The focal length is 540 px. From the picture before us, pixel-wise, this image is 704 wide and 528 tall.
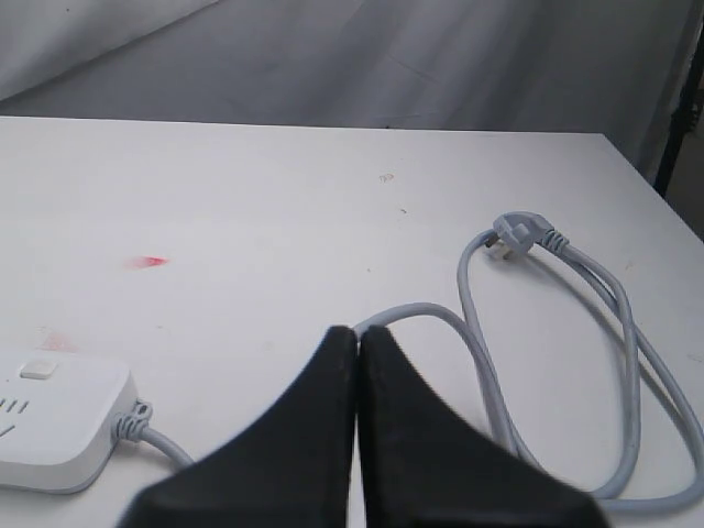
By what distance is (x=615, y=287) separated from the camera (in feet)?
1.287

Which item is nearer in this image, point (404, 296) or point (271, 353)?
point (271, 353)

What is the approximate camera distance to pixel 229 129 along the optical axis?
2.202ft

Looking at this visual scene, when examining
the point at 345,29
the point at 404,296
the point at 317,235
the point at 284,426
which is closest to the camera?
the point at 284,426

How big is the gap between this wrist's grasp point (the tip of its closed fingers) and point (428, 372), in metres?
0.244

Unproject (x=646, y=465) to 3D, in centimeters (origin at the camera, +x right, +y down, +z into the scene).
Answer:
(16.3, 12.3, 30.2)

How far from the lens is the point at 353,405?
3.87 inches

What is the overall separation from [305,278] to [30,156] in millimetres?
369

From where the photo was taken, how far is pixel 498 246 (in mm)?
457

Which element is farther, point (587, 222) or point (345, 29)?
point (345, 29)

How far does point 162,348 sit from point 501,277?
10.27 inches

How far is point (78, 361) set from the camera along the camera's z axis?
31.2 cm

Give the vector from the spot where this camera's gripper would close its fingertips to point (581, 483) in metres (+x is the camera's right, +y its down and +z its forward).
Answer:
(0.122, 0.095, 0.171)

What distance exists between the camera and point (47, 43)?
87.6 cm

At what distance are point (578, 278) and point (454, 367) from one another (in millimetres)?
152

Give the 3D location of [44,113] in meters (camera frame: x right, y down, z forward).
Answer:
(-0.525, -0.222, 0.941)

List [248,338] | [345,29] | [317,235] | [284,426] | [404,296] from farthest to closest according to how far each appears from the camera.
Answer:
[345,29]
[317,235]
[404,296]
[248,338]
[284,426]

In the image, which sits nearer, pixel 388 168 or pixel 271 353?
pixel 271 353

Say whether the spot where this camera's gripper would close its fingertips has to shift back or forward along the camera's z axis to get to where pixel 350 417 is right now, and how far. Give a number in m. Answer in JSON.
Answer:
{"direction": "back", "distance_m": 0.034}

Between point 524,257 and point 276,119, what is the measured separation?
0.614 metres

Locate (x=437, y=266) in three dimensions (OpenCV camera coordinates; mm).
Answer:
(72, 20, 447)

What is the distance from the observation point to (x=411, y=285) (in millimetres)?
426

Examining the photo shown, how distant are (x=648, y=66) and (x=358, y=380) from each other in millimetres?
1004

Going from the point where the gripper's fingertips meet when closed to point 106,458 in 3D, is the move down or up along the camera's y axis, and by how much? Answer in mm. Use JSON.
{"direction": "down", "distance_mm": 80}

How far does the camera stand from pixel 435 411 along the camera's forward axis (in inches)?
3.17

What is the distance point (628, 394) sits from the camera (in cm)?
34.0

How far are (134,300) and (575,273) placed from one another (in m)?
0.345
